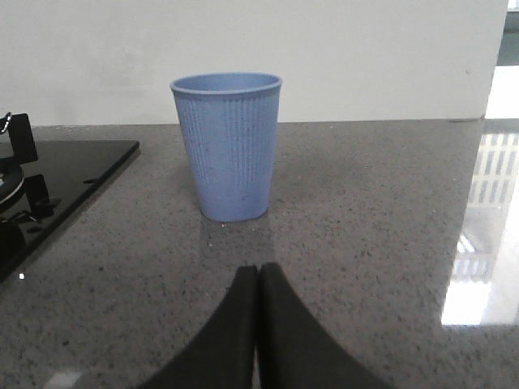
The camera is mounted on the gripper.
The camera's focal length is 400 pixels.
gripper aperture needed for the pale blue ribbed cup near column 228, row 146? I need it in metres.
0.065 metres
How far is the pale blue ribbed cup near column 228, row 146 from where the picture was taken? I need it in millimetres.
270 millimetres
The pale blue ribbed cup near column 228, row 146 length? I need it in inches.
4.8 inches
